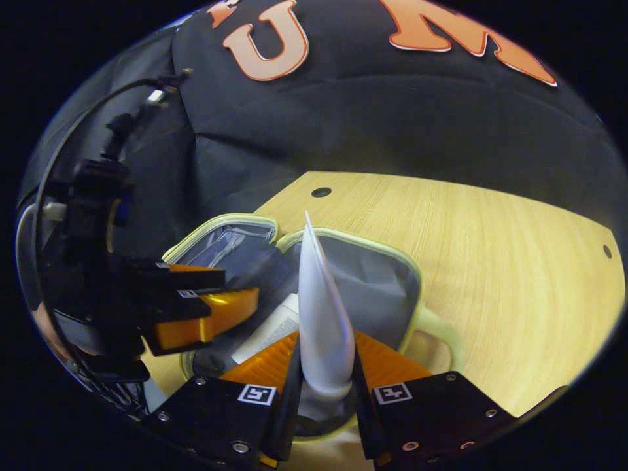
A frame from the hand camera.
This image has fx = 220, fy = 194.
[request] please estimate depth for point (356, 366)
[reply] roughly 0.090m
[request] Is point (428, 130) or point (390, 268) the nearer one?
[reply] point (390, 268)
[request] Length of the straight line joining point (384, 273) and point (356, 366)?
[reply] roughly 0.184m
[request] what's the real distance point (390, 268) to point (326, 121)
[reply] roughly 0.448m
